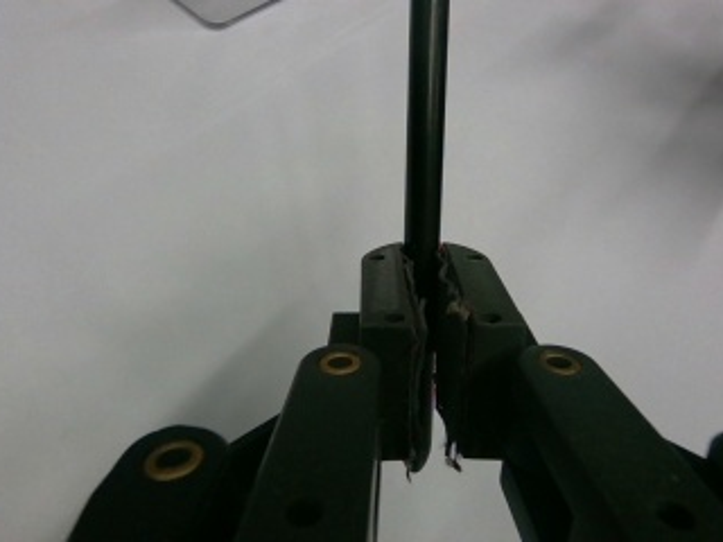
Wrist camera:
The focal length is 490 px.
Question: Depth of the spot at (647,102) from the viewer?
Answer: 0.263m

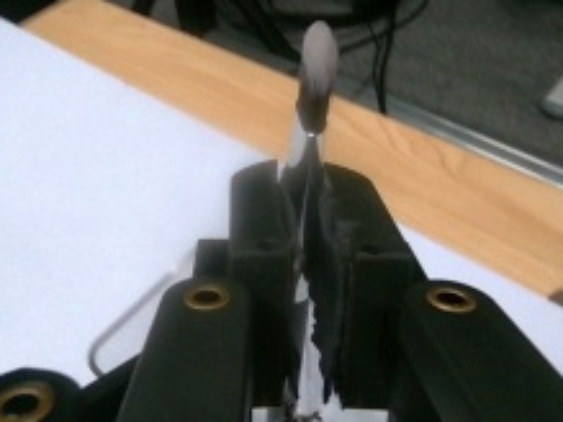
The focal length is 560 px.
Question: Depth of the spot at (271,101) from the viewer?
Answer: 0.443m

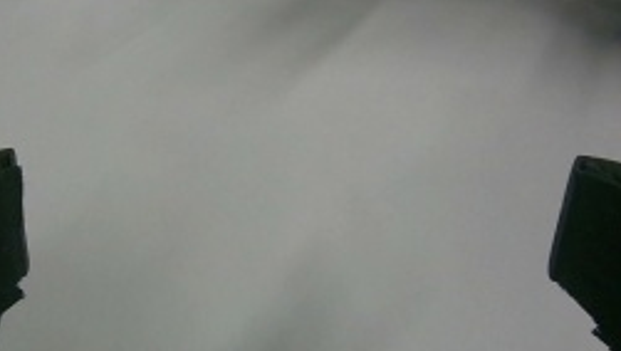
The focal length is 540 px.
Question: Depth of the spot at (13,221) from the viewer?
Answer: 0.078m

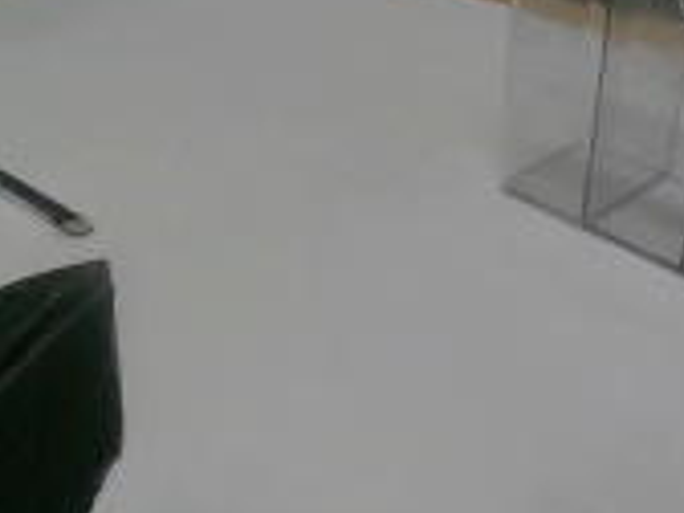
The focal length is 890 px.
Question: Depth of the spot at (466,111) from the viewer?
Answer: 0.414m

